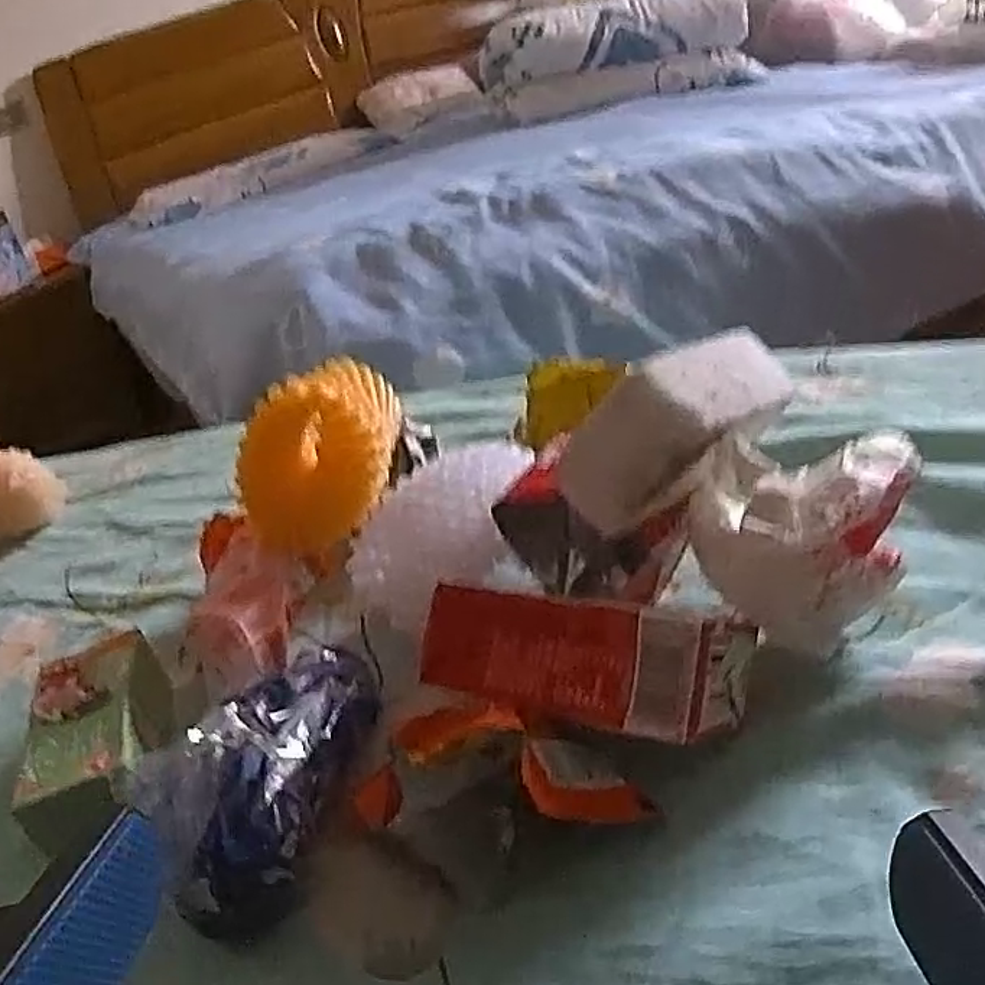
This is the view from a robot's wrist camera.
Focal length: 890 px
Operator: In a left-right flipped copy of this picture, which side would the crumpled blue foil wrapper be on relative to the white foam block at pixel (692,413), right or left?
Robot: right
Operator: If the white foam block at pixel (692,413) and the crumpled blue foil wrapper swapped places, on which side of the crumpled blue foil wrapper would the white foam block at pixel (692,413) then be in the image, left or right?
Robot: left
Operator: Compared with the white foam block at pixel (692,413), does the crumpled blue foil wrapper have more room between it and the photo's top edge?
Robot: yes
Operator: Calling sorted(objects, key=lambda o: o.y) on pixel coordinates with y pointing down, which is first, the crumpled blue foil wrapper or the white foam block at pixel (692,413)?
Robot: the white foam block
